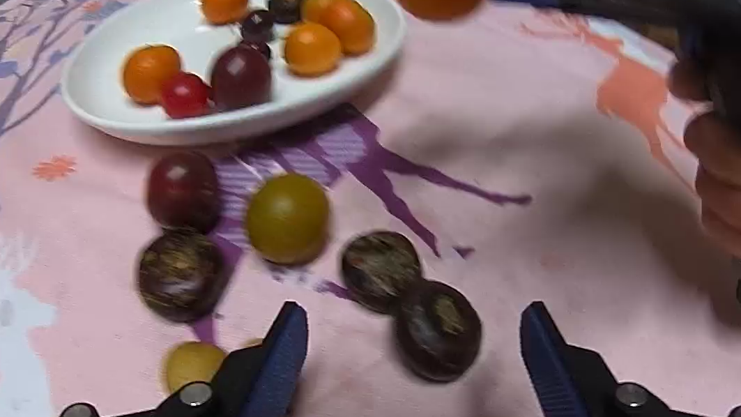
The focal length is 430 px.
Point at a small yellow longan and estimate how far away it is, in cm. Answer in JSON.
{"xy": [192, 362], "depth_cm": 12.8}
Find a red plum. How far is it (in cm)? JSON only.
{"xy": [182, 188], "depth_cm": 17.1}
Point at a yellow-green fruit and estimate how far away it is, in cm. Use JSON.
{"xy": [286, 216], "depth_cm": 16.7}
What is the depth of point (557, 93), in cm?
29.7
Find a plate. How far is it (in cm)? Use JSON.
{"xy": [97, 63], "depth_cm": 24.9}
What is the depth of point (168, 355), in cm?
13.0
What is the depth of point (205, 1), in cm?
30.2
